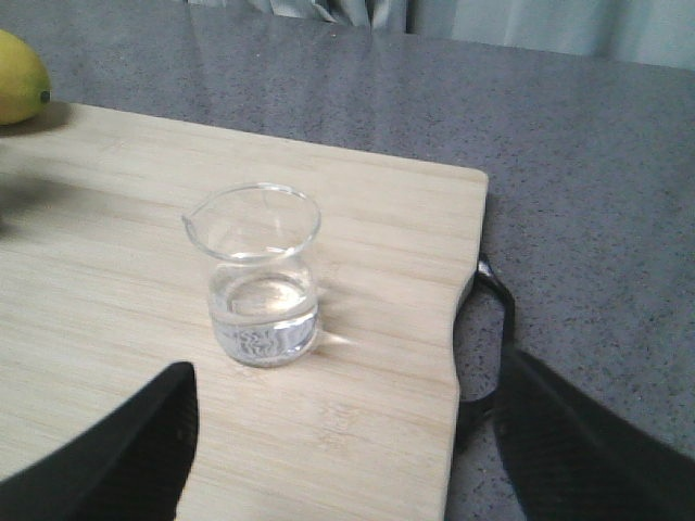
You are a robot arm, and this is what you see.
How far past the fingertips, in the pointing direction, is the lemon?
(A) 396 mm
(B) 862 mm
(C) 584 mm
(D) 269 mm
D

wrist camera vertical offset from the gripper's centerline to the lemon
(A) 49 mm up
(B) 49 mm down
A

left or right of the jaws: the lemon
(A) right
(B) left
B

